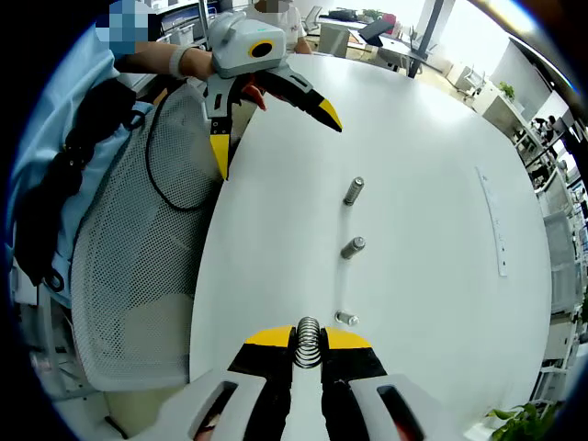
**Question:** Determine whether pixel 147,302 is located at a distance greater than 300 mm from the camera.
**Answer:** No.

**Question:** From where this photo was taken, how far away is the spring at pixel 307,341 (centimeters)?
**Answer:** 9.6

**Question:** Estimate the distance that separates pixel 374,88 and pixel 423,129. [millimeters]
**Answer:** 186

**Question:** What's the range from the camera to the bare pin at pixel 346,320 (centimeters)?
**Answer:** 19.5

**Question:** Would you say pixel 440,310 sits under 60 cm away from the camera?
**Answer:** Yes.

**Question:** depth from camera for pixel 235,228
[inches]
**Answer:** 10.3

